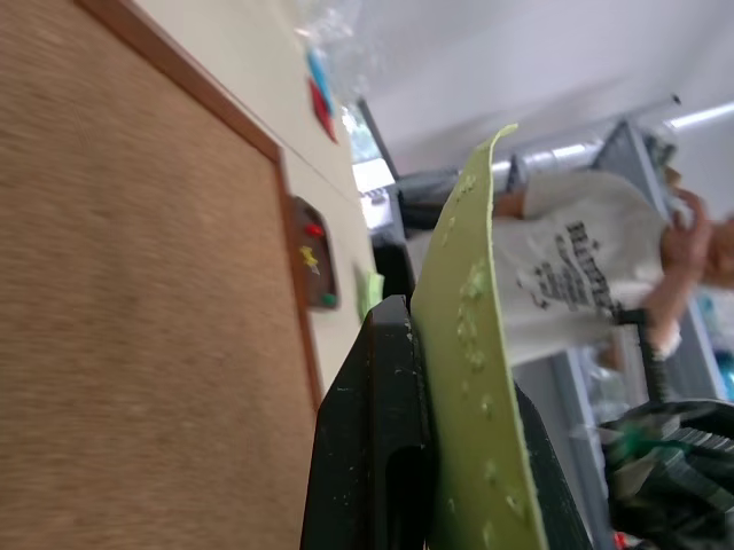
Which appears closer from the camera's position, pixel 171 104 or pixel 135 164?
pixel 135 164

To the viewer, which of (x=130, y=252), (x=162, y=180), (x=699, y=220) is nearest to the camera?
(x=130, y=252)

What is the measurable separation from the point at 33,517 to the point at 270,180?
23.5 centimetres

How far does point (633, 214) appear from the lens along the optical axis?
89.1 cm

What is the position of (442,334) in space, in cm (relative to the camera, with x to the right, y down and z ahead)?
(1.1, 0.8, 6.7)

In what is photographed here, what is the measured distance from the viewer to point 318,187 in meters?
0.472

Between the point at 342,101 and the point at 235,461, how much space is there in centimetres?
54.9

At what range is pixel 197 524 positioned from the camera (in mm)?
157

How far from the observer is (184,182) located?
0.647ft

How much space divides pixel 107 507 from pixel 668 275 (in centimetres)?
98.1

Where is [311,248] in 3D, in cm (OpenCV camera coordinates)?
(-4.2, -2.2, 34.9)

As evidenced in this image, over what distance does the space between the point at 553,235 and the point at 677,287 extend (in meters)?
0.242

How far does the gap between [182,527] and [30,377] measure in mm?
74

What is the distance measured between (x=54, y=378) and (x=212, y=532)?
86 millimetres

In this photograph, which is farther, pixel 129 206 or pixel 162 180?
pixel 162 180

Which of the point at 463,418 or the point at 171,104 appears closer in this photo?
the point at 463,418

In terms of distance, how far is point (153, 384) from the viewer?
151 mm

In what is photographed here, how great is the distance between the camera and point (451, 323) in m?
0.066

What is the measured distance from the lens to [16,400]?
108 millimetres

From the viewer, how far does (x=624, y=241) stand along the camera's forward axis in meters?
0.886

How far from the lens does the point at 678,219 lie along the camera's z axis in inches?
34.58

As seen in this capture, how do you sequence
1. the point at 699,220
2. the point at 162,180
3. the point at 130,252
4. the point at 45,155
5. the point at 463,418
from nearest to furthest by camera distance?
the point at 463,418 < the point at 45,155 < the point at 130,252 < the point at 162,180 < the point at 699,220

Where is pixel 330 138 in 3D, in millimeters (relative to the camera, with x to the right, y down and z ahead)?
(-43, -173, 565)
